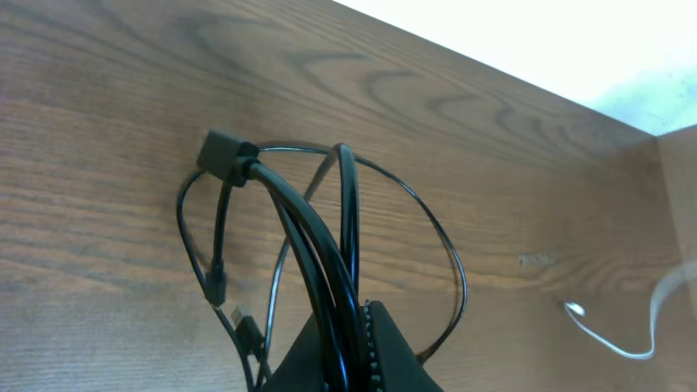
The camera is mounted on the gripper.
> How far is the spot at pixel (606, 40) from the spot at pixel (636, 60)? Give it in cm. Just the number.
9.3
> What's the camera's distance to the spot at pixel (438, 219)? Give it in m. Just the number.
0.448
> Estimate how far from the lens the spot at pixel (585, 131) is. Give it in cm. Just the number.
67.6
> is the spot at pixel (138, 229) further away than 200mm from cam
yes
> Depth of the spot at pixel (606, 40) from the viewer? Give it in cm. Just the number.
51.1
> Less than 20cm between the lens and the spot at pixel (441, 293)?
no
